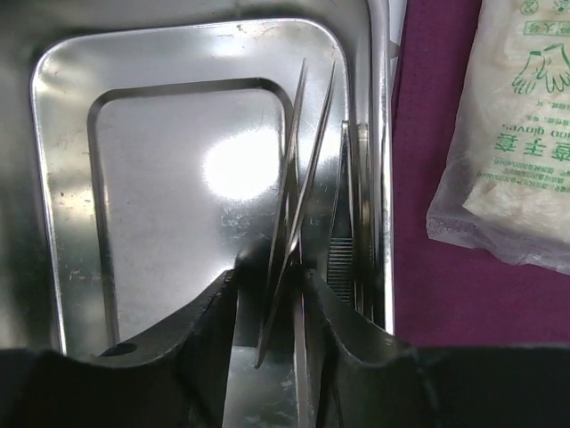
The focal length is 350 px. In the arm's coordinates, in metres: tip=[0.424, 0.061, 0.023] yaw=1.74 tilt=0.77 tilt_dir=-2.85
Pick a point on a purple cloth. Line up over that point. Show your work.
Purple cloth: at (460, 296)
Where the gripper would land: (274, 269)
Offset right in the image ~ 0.080 m
Offset up in the image ~ -0.010 m
Image right, in the arm's axes = (cos(yaw), sin(yaw)) = (cos(1.74), sin(1.74)) = (-0.168, 0.986)
Image up, in the arm's axes = (-sin(yaw), cos(yaw)) = (-0.986, -0.168)
Move = offset right * image right + offset up * image up = 0.080 * (-0.168, 0.986) + (-0.010) * (-0.986, -0.168) = (-0.004, 0.081) m
Goal = tip + move = (0.424, 0.061) + (-0.004, 0.081) = (0.420, 0.142) m
Length of the move = sqrt((-0.004)**2 + 0.081**2) = 0.081 m
Lined up before moving (within 0.02 m)? 0.081 >= 0.02, so no
